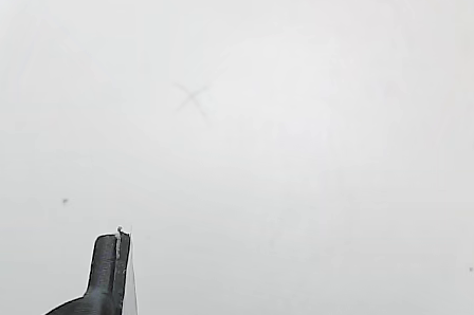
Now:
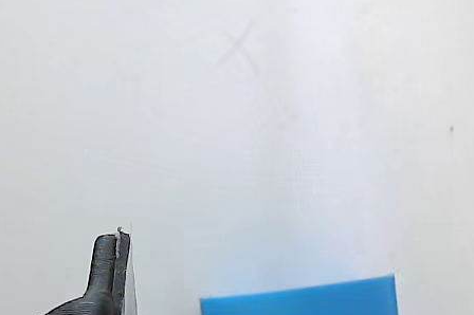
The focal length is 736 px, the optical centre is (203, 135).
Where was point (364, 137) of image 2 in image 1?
out of view
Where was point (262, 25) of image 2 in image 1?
out of view
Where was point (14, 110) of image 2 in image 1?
out of view
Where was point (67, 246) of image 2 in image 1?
out of view
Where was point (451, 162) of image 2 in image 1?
[89, 222]
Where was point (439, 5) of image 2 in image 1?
[126, 48]
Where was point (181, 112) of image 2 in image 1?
out of view
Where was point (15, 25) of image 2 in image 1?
out of view
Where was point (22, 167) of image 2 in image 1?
out of view
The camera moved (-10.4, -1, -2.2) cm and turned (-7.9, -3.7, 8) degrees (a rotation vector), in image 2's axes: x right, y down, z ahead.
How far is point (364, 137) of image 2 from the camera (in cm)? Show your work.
In image 1: out of view, so can't triangulate
Depth by eye ≈ 24.3 cm
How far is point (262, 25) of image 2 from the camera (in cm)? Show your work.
In image 1: out of view, so can't triangulate
Depth by eye ≈ 25.3 cm
